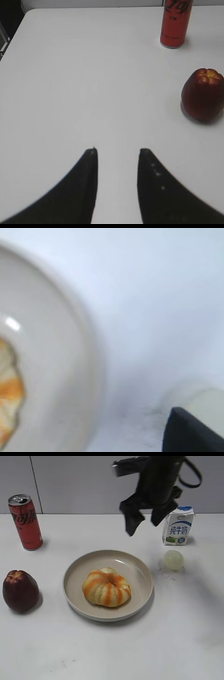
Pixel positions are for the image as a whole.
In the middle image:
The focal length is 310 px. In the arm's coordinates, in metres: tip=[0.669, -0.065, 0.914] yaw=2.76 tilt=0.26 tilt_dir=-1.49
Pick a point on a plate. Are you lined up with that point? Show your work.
Plate: pixel (74, 363)
Going straight down, the gripper lands at: (93, 376)
Error right in the image ≈ -0.014 m
Error up in the image ≈ 0.011 m
Image right, in the arm's axes = (cos(yaw), sin(yaw)) = (cos(2.76), sin(2.76)) = (-0.928, 0.372)
Image up, in the arm's axes = (-sin(yaw), cos(yaw)) = (-0.372, -0.928)
Move = error right × image right + error up × image up = -0.014 × (-0.928, 0.372) + 0.011 × (-0.372, -0.928) = (0.009, -0.015) m
Target = tip + move = (0.669, -0.065) + (0.009, -0.015) = (0.678, -0.080) m
Distance to move = √(0.009² + (-0.015)²) = 0.017 m
Lined up (within 0.02 m)? 0.017 < 0.02, so yes
